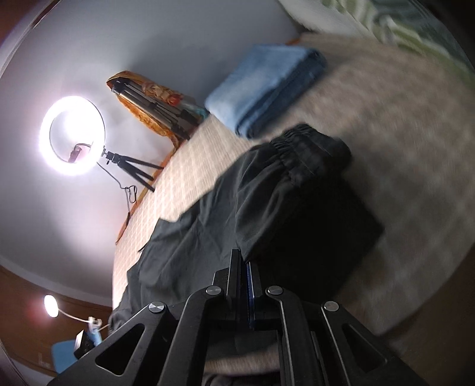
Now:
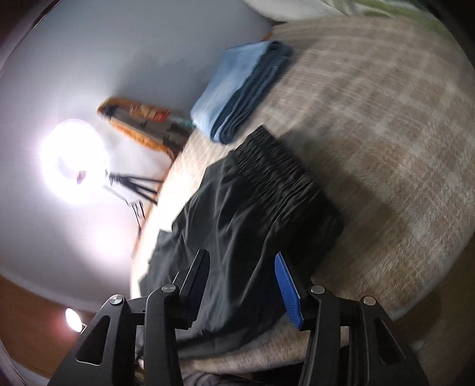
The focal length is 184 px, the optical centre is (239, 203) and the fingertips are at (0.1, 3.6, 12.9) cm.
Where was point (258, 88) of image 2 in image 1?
[291, 91]
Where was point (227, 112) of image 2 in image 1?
[256, 107]
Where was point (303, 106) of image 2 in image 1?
[341, 120]
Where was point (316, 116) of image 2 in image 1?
[356, 133]
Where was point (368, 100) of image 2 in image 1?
[402, 129]
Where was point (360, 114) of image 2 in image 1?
[395, 140]
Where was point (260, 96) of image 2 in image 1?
[293, 100]
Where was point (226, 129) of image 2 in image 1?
[254, 124]
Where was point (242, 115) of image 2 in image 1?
[272, 114]
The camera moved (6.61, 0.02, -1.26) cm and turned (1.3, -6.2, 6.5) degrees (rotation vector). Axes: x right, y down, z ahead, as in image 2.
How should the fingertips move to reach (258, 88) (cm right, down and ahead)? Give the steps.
In image 1: (291, 91)
Lens distortion: too large to triangulate
Depth by eye ≈ 26.0 cm
Right of the camera ≈ 3.1 cm
Down from the camera ≈ -18.9 cm
Offset = (right, down, depth) - fingertips = (3.1, -18.9, 26.0) - (0.1, 3.6, 12.9) = (3.0, -22.5, 13.1) cm
Between the fingers? no
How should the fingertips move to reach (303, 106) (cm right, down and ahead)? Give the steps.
In image 1: (341, 120)
Lens distortion: too large to triangulate
Depth by eye ≈ 21.2 cm
Right of the camera ≈ 8.6 cm
Down from the camera ≈ -13.0 cm
Offset = (right, down, depth) - fingertips = (8.6, -13.0, 21.2) - (0.1, 3.6, 12.9) = (8.5, -16.6, 8.3) cm
Between the fingers? no
